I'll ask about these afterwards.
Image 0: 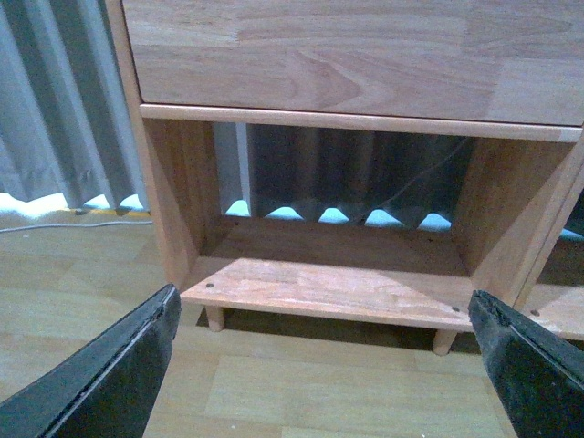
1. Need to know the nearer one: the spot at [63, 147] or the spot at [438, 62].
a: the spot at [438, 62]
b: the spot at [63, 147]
a
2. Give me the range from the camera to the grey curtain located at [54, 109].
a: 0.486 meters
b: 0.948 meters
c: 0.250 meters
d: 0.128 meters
b
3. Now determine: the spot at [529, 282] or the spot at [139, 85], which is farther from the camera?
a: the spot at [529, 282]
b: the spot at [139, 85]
a
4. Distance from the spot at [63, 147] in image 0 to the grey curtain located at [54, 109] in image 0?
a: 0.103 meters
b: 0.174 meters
a
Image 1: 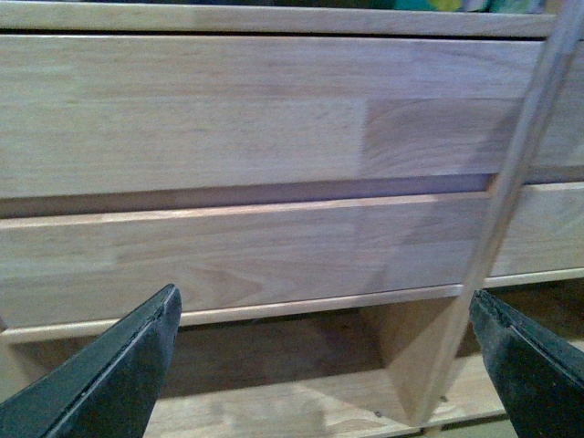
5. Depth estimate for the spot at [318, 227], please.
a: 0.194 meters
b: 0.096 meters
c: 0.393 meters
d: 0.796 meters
c
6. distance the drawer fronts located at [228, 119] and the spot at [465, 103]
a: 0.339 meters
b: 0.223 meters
b
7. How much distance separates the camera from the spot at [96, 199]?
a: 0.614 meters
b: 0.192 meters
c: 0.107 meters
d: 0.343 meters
d
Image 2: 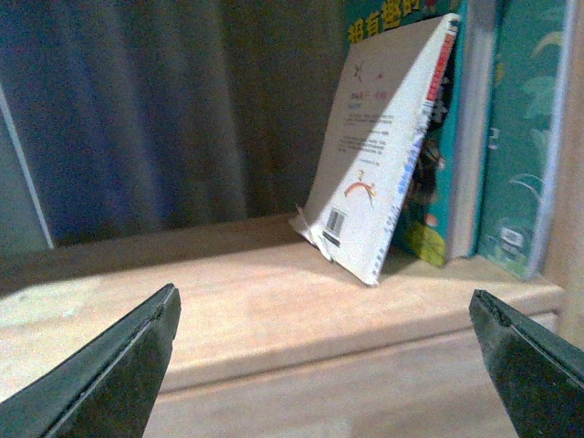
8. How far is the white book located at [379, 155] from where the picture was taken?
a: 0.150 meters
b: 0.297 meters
b
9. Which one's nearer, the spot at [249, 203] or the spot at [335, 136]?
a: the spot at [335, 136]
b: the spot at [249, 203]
a
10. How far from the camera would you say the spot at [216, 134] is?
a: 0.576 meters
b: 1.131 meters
a
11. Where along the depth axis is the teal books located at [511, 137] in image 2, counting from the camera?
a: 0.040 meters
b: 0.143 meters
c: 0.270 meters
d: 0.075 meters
c
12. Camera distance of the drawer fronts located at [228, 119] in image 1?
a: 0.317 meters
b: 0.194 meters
a
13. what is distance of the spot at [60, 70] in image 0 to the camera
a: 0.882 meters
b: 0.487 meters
a
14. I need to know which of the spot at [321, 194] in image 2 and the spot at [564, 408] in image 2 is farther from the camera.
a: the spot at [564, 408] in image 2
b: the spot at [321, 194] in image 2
b
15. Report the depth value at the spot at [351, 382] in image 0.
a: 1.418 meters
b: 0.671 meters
b
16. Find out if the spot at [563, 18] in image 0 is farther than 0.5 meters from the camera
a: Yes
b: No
b
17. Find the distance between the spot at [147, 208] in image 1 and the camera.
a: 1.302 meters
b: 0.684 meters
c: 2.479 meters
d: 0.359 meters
d
